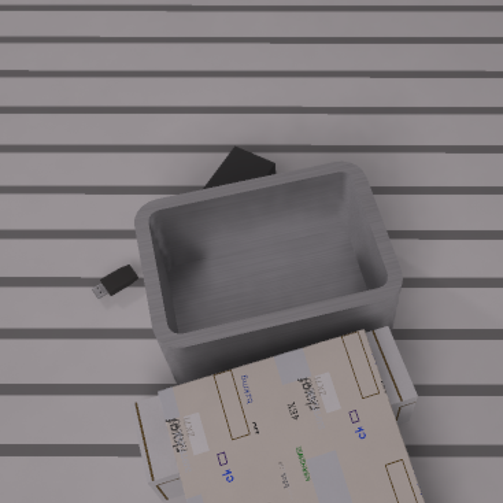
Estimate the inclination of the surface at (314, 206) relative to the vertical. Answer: ~0°
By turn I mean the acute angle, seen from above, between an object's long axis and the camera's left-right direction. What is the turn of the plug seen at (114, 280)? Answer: ~34°
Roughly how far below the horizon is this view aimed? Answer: ~57°
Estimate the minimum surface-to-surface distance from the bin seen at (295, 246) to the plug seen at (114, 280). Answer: ~1.0cm
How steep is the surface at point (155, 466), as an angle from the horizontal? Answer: ~0°
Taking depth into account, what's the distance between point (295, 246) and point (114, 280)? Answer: ~11.0cm
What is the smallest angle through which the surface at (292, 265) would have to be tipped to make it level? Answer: ~0°
